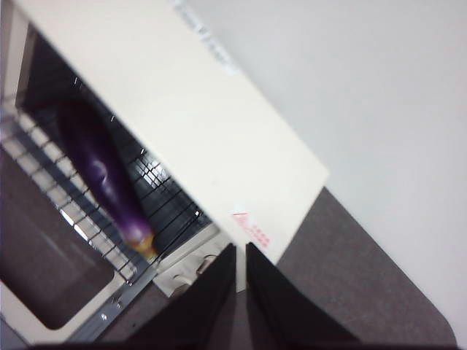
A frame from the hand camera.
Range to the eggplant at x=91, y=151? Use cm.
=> 35.7
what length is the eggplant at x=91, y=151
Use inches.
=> 7.8
